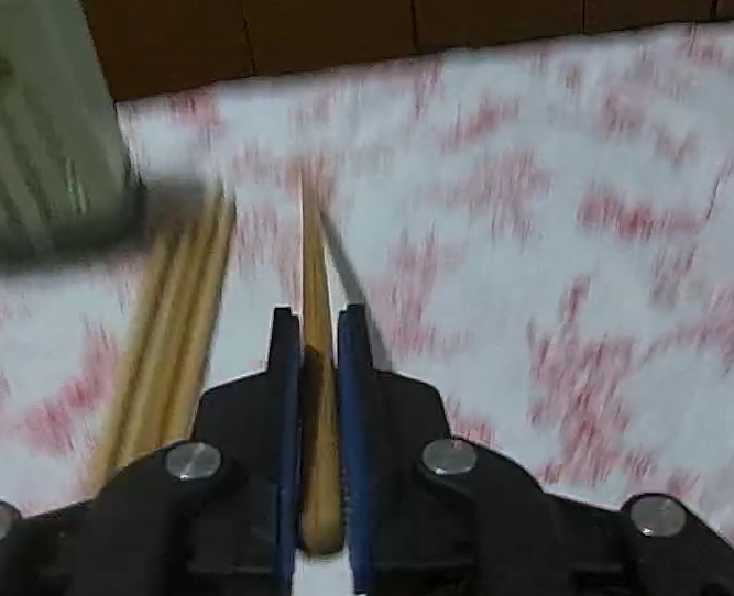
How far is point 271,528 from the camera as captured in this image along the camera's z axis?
0.253 feet

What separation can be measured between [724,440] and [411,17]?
4.574 feet

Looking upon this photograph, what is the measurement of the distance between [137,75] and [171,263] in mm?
1323

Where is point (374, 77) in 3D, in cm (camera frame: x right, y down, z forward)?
(0.6, -13.4, 39.8)

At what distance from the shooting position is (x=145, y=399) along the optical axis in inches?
9.95

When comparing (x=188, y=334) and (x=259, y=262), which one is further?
(x=259, y=262)

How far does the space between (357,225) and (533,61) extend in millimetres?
178

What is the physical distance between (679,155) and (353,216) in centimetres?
17.4

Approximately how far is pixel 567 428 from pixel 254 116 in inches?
10.12

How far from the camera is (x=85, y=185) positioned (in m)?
0.291

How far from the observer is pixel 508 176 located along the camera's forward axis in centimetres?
32.8

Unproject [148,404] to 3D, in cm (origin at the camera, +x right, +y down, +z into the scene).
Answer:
(-8.3, 4.3, 25.1)

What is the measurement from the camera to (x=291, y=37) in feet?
4.706

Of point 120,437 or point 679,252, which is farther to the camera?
point 679,252

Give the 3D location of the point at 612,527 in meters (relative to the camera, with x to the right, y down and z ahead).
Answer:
(0.031, 0.030, 0.079)

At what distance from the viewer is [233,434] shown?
92mm

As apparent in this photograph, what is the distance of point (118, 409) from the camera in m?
0.251

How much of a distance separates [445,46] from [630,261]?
134.0 centimetres

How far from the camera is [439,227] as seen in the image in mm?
309

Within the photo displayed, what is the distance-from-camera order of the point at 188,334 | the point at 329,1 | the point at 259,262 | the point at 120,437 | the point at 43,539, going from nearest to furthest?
the point at 43,539 < the point at 120,437 < the point at 188,334 < the point at 259,262 < the point at 329,1

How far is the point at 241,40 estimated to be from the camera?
142.1cm

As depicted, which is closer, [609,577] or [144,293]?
[609,577]

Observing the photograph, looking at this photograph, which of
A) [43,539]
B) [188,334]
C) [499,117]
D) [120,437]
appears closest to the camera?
[43,539]
